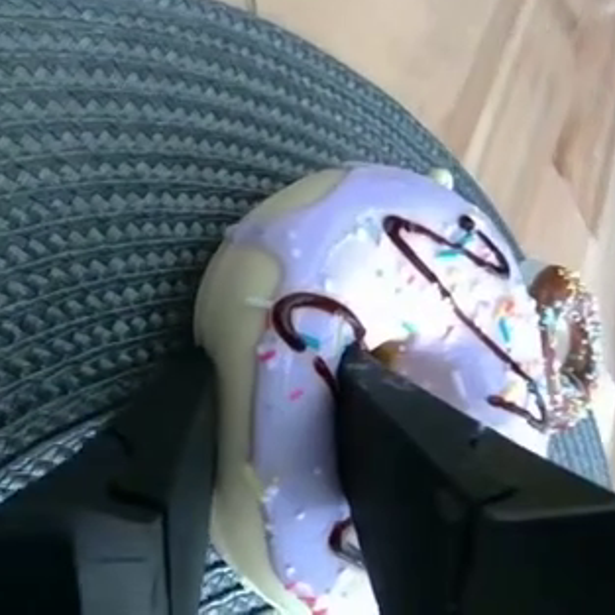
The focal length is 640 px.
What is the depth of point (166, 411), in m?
0.08
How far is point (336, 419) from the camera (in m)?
0.10
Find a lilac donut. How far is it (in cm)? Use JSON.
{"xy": [368, 260], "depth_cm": 10.0}
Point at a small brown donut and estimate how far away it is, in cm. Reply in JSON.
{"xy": [564, 299], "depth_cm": 15.7}
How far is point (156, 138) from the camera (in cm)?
11.4
